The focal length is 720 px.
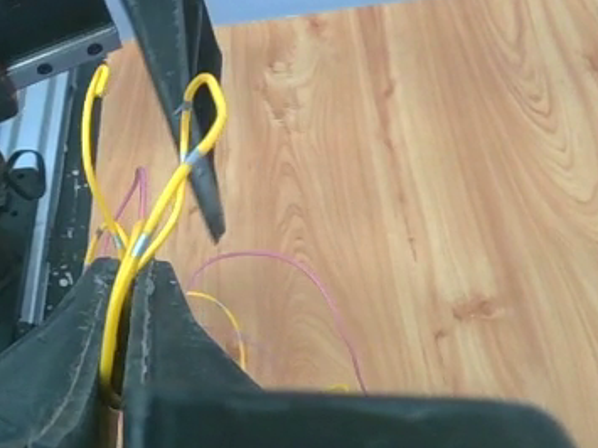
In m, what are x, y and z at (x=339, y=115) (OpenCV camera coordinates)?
(0.032, -0.093, 0.634)

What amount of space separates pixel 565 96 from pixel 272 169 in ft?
0.791

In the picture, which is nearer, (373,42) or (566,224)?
(566,224)

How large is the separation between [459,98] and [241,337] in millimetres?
276

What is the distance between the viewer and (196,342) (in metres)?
0.097

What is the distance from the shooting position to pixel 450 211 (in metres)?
0.576

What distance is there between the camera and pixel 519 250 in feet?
1.822

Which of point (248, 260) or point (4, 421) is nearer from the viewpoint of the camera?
point (4, 421)

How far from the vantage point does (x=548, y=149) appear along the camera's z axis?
23.73 inches

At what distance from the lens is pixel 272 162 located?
0.611 meters

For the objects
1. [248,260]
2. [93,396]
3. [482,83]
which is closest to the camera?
[93,396]

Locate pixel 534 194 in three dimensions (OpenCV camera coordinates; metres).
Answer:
(0.170, -0.023, 0.580)

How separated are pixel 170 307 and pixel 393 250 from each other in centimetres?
45.5

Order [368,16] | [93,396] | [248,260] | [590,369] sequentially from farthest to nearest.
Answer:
[368,16]
[248,260]
[590,369]
[93,396]

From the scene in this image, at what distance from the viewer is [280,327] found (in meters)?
0.528

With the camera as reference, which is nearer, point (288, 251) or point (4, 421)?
point (4, 421)

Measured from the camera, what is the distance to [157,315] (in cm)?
10.8

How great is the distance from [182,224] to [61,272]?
0.107 meters

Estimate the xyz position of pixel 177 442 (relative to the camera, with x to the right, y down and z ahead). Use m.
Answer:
(-0.005, 0.010, 0.032)

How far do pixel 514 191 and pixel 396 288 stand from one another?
12.2cm

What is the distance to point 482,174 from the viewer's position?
592 millimetres

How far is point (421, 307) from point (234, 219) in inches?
6.10

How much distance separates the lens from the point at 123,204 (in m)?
0.594
